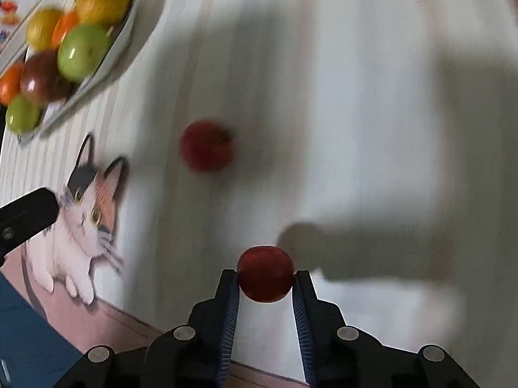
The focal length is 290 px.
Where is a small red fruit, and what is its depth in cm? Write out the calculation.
Location: (265, 268)
Edges: (237, 274), (293, 274)
Size in the image = 293 - 237 = 56 px
True size ~ 2.3 cm
Distance from the camera = focal length * true size / size in the image = 290 * 2.3 / 56 = 11.9 cm
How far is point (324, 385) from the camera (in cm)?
6.3
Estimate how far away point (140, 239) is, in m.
0.197
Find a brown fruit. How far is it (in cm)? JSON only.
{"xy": [41, 83], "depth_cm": 19.5}
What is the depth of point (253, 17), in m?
0.171
